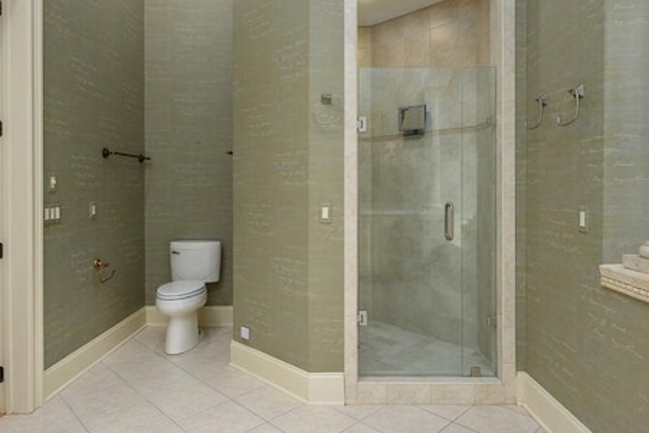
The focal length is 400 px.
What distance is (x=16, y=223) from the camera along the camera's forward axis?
2207mm

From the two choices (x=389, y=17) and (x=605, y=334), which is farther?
(x=389, y=17)

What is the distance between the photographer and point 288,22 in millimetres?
2385

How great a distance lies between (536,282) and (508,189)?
0.55m

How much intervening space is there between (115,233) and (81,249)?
17.8 inches

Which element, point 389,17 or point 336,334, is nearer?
point 336,334

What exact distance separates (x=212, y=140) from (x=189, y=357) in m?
1.82

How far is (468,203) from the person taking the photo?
2.64 m

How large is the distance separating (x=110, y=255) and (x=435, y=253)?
2.43 m

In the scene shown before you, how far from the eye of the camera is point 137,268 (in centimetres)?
351

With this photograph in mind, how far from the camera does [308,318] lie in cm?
246

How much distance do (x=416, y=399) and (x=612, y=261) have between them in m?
1.32

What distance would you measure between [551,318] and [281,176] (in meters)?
1.72

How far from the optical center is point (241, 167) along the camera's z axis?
2756 mm

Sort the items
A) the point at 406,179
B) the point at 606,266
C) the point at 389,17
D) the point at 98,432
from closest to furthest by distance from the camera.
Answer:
the point at 606,266, the point at 98,432, the point at 406,179, the point at 389,17

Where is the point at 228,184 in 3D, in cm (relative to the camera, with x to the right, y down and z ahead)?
(-89, -30, 364)

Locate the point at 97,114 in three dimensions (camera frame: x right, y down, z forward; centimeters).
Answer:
(-165, -75, 281)

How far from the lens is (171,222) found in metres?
3.63

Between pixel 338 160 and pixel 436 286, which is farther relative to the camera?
pixel 436 286

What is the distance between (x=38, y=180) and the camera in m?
2.25

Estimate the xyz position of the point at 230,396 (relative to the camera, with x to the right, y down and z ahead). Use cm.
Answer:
(-57, 108, 251)

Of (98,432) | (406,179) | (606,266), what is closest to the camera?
(606,266)

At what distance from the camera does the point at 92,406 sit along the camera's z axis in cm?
238
